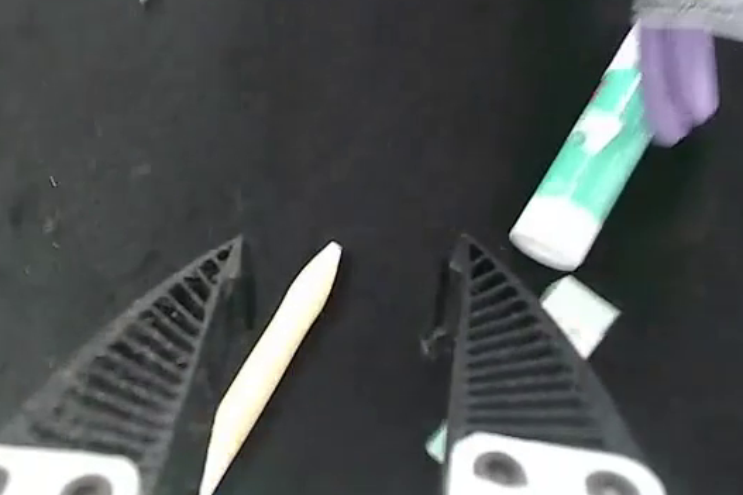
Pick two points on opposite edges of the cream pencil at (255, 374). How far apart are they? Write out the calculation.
Actual span ~ 1.2 cm
Edge pixels: (241, 366), (276, 386)
Apparent span = sqrt((276 - 241)**2 + (386 - 366)**2) = 40 px
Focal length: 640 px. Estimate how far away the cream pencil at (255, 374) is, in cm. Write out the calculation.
Depth = focal length * actual span / apparent span = 640 * 1.2 / 40 = 19.2 cm
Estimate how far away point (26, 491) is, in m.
0.073
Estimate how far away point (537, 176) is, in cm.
19.8
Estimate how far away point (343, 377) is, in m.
0.191
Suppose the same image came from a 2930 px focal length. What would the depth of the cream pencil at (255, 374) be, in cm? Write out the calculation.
Depth = focal length * actual span / apparent span = 2930 * 1.2 / 40 = 87.9 cm
